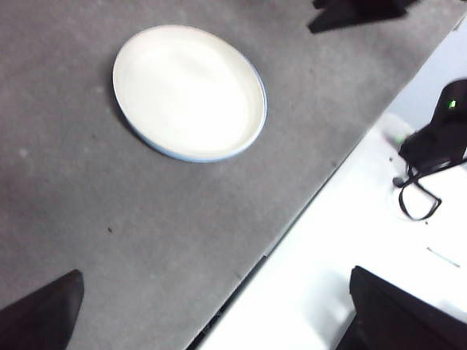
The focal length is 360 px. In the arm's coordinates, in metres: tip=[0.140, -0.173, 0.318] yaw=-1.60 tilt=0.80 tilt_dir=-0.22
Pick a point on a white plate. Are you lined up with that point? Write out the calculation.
White plate: at (190, 93)
Where the gripper would land if lowered straight down: (166, 331)
Gap right in the picture ≈ 0.014 m
Gap up in the picture ≈ 0.303 m
Picture right, in the arm's axes = (cos(yaw), sin(yaw)) = (cos(-1.60), sin(-1.60)) = (-0.029, -1.000)
Picture up, in the arm's axes = (-sin(yaw), cos(yaw)) = (1.000, -0.029)
Move = gap right * picture right + gap up * picture up = 0.014 * (-0.029, -1.000) + 0.303 * (1.000, -0.029) = (0.303, -0.023) m
New position = tip + move = (0.140, -0.173) + (0.303, -0.023) = (0.443, -0.196) m
Distance to move = sqrt(0.303^2 + (-0.023)^2) = 0.304 m
Lined up (within 0.02 m)? 0.304 >= 0.02, so no
